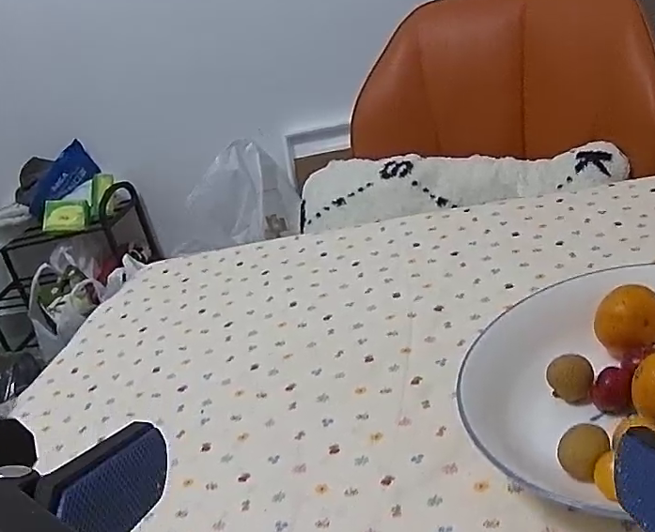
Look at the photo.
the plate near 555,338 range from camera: 41 centimetres
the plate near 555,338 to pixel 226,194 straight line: 146 centimetres
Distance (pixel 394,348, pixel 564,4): 63 centimetres
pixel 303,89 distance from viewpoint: 189 centimetres
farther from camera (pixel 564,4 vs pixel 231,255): pixel 564,4
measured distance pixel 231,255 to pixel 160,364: 19 centimetres
